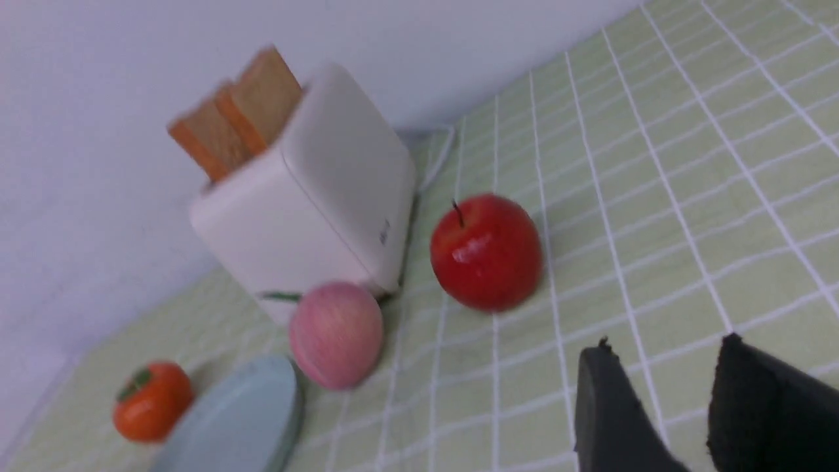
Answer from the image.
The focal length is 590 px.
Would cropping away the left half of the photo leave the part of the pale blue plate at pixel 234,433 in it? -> no
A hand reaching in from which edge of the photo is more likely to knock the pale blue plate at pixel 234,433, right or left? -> left
